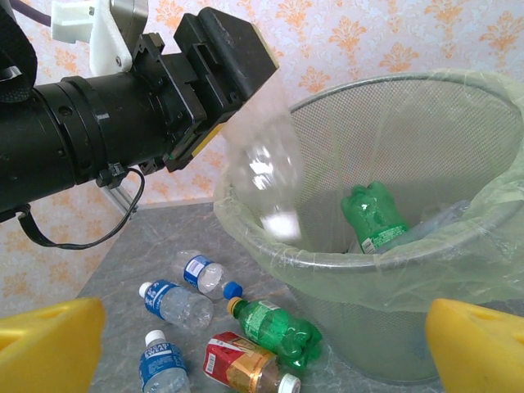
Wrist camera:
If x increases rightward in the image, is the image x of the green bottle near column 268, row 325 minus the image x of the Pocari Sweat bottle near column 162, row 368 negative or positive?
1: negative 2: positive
2
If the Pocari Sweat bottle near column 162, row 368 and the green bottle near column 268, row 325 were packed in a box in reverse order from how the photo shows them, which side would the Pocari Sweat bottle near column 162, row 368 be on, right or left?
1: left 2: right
2
